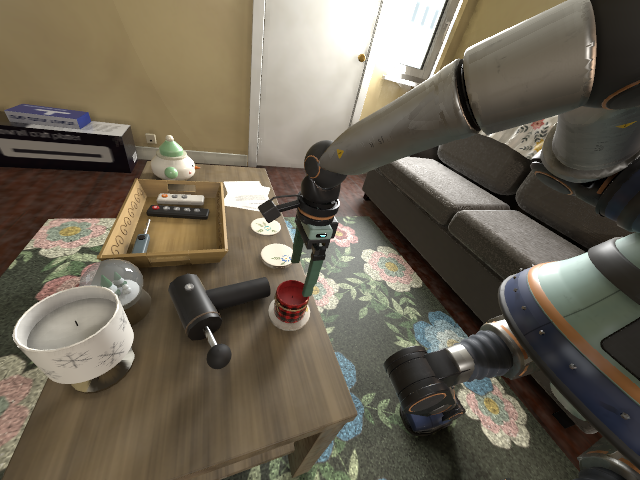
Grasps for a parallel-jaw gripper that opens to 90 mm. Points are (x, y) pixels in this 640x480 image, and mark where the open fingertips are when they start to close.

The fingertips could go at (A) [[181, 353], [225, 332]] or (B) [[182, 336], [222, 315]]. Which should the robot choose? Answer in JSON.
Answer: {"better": "B", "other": "off_balance"}

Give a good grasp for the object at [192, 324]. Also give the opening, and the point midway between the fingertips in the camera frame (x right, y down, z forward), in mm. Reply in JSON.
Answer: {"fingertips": [[176, 328], [223, 312]], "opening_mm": 82, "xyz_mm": [-223, 150, 466]}

